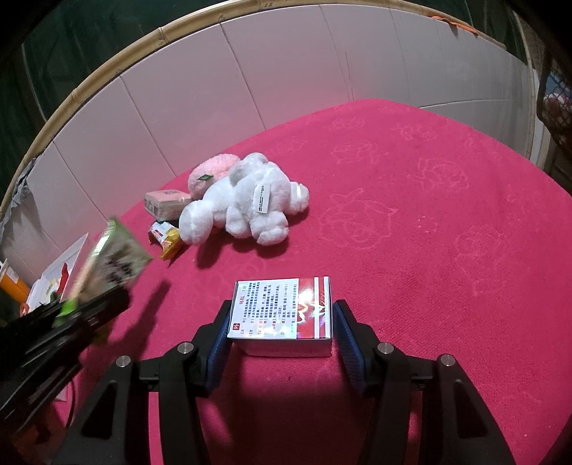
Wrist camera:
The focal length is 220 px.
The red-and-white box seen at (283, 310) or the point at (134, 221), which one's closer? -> The red-and-white box seen at (283, 310)
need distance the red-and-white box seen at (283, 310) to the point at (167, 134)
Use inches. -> 15.2in
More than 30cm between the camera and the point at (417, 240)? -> No
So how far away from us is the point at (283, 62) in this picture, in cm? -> 32.1cm
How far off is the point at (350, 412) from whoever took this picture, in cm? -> 7.9cm
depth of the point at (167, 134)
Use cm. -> 33.3cm
